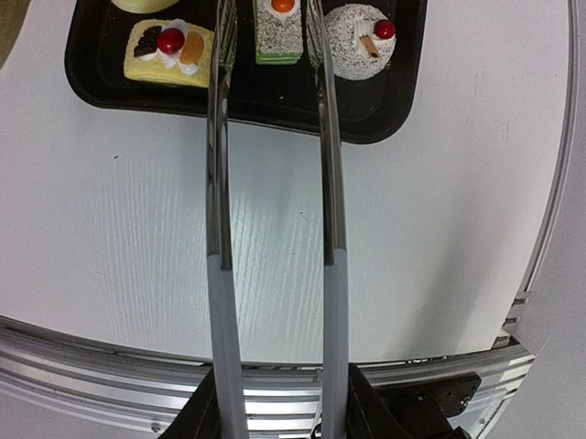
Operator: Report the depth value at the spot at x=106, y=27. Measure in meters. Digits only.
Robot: 0.173
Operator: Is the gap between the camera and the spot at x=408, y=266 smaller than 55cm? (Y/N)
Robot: Y
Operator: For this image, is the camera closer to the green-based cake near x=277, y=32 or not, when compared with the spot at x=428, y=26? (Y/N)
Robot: Y
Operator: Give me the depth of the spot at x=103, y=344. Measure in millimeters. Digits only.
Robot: 250
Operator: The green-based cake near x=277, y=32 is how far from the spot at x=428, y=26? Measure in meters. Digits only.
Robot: 0.132
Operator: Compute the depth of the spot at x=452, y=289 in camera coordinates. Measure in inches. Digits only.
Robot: 10.9
